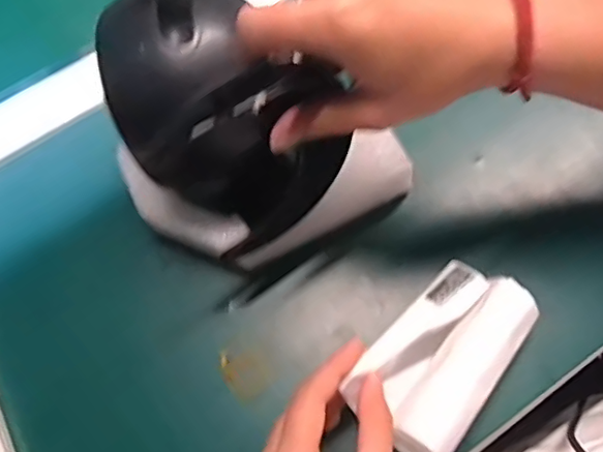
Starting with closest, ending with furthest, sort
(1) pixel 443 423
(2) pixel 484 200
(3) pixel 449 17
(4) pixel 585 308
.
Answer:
(3) pixel 449 17
(1) pixel 443 423
(4) pixel 585 308
(2) pixel 484 200

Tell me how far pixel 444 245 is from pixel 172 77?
214 millimetres

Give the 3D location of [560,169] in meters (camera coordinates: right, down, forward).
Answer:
(0.179, -0.040, 0.390)

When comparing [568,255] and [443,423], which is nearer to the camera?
[443,423]

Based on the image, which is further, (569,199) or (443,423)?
(569,199)

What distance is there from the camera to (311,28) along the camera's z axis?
0.23 m

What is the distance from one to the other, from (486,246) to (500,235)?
13 millimetres

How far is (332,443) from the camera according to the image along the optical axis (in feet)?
1.08

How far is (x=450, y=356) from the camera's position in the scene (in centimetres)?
31.2

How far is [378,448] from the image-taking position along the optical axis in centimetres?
29.6

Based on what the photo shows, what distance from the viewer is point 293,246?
386mm

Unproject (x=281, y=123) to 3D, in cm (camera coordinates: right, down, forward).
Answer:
(-0.9, -4.9, 28.5)

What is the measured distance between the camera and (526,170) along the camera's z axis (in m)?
0.40

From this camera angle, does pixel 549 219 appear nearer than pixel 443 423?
No

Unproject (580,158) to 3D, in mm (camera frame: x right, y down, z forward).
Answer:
(192, -46, 385)

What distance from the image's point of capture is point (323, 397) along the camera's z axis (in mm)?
292

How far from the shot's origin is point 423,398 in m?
0.30

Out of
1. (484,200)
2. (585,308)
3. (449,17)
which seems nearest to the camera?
(449,17)

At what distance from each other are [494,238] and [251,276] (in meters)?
0.17

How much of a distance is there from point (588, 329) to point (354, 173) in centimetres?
17.8

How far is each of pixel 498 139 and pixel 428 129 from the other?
0.05m

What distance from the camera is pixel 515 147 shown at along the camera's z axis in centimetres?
39.5

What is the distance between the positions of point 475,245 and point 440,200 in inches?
1.59
